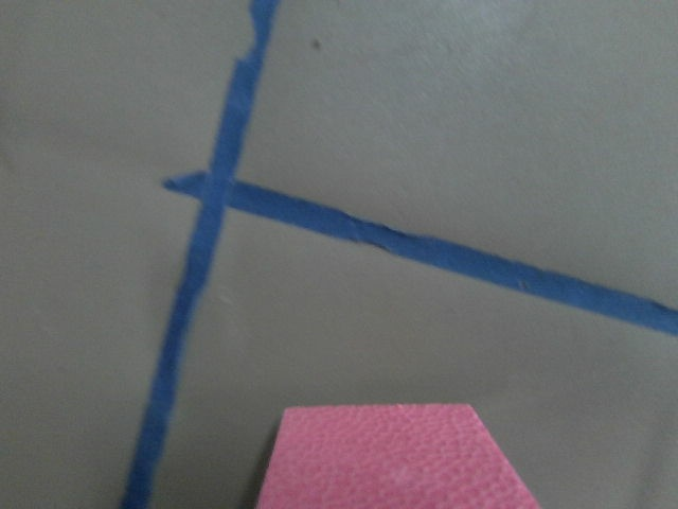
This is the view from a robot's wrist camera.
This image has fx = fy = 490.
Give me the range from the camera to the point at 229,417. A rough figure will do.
Around 18 cm.
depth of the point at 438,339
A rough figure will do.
Around 18 cm.
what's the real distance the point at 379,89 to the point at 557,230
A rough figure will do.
Around 8 cm.
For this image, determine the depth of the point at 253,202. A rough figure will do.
Around 17 cm.
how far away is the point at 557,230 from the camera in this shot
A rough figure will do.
Around 18 cm.
